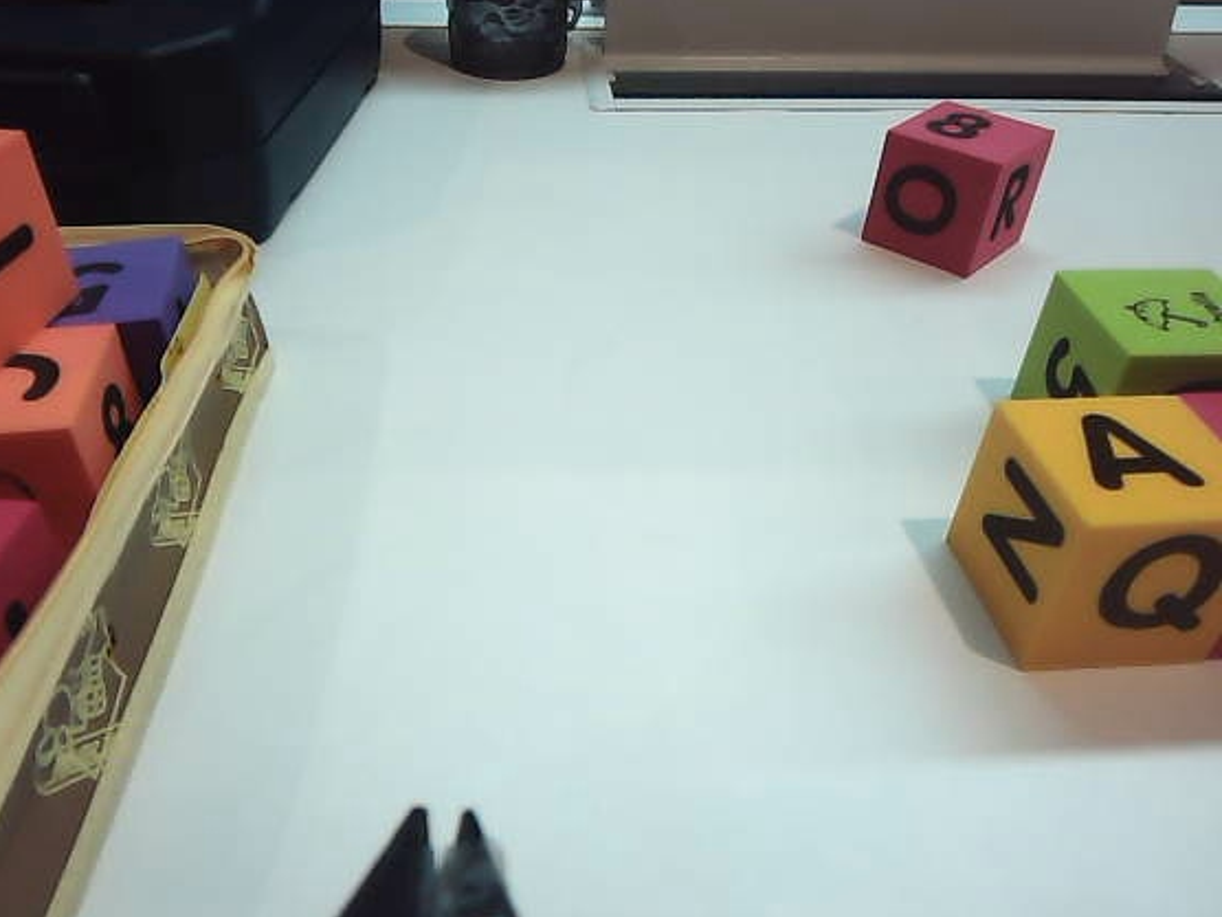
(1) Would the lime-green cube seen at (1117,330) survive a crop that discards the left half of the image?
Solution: Yes.
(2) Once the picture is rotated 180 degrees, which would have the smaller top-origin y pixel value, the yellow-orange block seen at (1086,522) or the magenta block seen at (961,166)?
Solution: The yellow-orange block.
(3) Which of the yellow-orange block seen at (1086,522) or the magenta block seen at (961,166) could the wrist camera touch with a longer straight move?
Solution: The magenta block.
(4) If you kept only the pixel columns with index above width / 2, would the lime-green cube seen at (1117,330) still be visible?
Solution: Yes.
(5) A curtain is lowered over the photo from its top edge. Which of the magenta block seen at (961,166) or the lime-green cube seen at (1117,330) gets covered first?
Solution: The magenta block.
